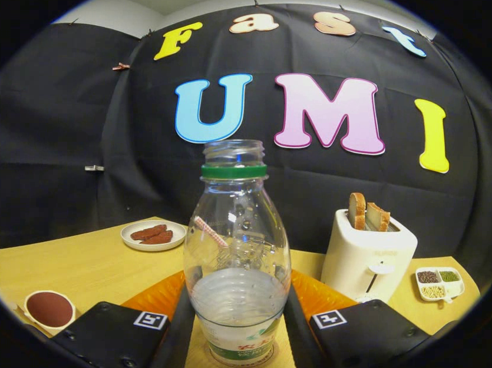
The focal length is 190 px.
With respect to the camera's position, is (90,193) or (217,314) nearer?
(217,314)

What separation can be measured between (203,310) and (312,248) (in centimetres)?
54.6

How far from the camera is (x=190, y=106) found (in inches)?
26.55

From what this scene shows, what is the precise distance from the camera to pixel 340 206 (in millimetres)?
519

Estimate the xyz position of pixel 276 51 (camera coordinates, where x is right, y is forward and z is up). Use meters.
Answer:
(0.118, 0.544, 0.561)

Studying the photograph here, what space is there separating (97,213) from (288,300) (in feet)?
3.782

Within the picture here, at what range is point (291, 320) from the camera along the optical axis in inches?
2.98

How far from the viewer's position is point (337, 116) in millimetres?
505

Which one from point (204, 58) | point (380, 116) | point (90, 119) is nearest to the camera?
point (380, 116)

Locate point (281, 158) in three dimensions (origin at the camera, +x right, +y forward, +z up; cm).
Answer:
(10.9, 57.3, 8.7)

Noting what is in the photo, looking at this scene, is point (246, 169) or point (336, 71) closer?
point (246, 169)

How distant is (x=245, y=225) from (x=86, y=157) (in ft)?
3.658

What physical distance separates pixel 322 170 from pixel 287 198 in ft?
0.470

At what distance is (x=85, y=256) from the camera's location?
1.029 feet

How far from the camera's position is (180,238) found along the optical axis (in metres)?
0.459

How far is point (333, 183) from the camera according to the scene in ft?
1.723

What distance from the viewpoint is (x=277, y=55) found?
1.786ft

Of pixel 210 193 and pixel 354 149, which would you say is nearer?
pixel 210 193

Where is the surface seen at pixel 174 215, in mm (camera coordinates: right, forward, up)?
(-298, 759, -149)

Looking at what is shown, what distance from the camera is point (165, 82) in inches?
28.53

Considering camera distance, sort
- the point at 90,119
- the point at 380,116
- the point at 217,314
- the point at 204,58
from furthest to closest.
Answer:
1. the point at 90,119
2. the point at 204,58
3. the point at 380,116
4. the point at 217,314

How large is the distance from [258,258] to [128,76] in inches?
51.94

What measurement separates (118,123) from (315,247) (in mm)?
1148
